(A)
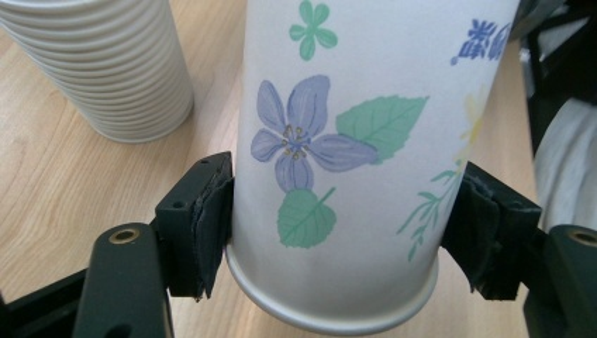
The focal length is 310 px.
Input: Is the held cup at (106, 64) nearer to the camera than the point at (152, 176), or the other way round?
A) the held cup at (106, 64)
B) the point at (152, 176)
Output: A
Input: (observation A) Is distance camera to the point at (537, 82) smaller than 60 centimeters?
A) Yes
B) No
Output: A
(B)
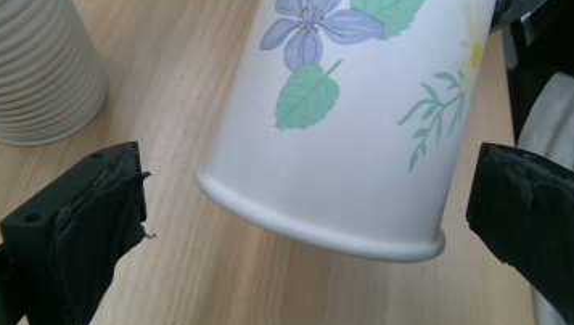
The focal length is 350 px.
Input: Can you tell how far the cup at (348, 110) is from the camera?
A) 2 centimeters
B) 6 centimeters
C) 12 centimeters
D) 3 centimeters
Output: B
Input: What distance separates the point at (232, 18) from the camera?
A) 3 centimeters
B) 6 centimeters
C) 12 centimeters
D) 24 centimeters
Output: D
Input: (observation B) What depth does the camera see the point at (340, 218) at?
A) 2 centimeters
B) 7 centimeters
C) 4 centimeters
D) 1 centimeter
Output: B
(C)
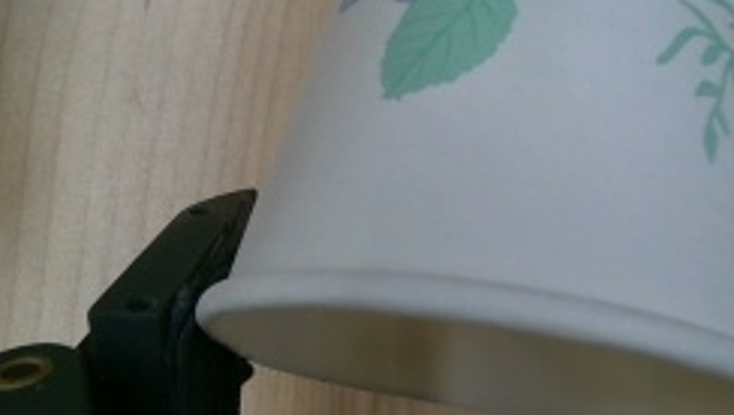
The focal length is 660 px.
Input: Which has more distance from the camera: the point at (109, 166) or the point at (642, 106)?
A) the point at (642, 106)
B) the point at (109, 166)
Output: B
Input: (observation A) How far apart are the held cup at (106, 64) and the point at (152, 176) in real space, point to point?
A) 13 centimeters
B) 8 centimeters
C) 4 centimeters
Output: B
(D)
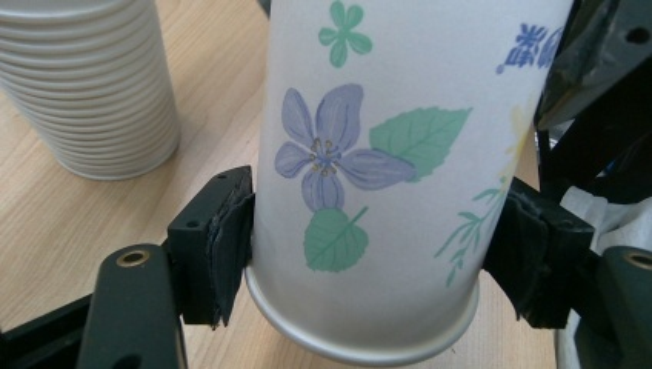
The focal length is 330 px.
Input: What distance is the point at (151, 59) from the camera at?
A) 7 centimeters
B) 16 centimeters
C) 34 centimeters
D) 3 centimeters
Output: B
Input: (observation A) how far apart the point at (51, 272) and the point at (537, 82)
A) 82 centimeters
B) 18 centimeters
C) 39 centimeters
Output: C
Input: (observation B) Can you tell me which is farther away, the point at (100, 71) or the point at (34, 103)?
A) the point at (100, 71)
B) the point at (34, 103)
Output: A
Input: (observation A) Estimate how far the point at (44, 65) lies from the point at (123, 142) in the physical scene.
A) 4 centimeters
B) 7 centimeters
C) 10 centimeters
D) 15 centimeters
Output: B
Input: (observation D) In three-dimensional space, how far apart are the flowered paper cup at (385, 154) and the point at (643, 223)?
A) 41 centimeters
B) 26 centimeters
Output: B
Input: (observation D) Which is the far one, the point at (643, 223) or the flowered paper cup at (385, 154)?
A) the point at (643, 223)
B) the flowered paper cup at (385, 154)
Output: A
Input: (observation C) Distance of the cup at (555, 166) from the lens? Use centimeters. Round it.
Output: 5 centimeters
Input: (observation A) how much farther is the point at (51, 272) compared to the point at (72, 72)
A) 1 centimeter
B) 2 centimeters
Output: B
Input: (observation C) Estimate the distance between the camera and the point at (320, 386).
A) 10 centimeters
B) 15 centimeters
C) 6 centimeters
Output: B
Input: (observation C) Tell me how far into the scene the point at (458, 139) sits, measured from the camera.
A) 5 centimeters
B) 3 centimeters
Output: A
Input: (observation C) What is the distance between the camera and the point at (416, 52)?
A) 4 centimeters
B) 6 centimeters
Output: B
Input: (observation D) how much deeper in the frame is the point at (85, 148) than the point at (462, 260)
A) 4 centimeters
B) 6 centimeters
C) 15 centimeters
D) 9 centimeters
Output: D
